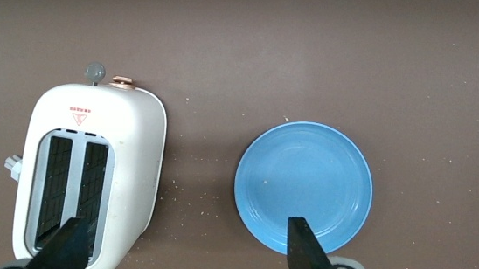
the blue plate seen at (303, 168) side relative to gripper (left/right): right
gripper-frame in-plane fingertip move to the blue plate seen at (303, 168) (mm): right 150, down 76
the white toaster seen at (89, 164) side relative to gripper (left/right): left
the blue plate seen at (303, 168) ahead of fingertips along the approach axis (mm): 337
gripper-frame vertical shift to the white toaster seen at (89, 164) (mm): down 33
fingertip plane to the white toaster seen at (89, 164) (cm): 21
